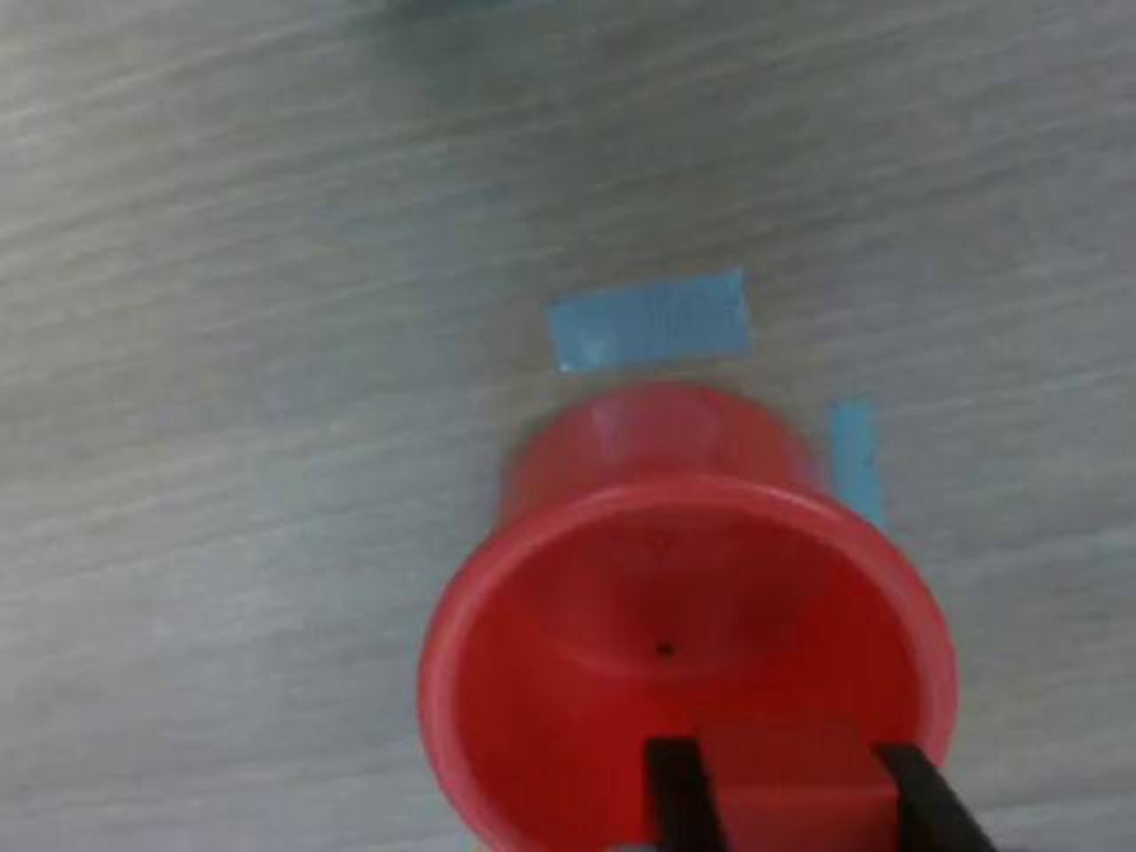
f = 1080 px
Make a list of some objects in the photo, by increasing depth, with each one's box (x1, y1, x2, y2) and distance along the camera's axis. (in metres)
blue tape strip: [548, 270, 751, 373]; 0.242 m
blue tape strip: [829, 399, 884, 529]; 0.251 m
red plastic cup: [419, 383, 957, 852]; 0.260 m

